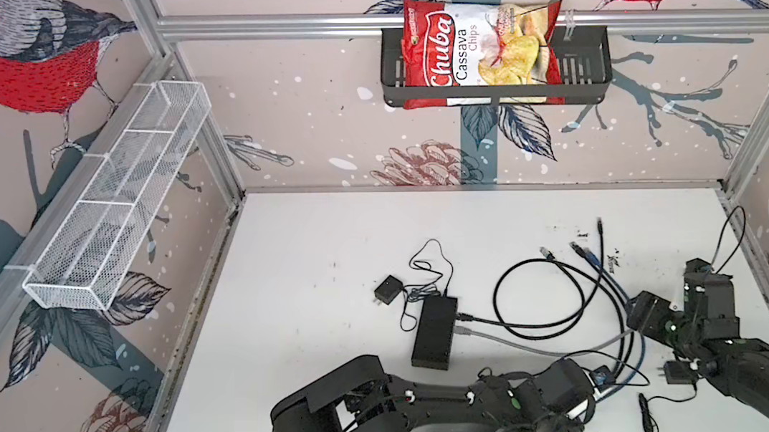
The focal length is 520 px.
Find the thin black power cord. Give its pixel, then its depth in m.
(440, 278), 1.068 m
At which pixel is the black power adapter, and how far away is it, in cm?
(388, 289), 104.0 cm
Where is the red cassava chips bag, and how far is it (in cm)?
(445, 44), 90.6 cm
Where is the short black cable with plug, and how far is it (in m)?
(649, 424), 0.864 m
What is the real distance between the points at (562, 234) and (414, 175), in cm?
38.8
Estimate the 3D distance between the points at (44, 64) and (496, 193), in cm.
88.7
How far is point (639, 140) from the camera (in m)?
1.208
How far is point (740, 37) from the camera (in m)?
1.011
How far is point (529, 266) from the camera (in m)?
1.086
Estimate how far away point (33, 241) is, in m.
0.670
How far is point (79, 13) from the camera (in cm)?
80.1
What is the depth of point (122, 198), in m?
0.803
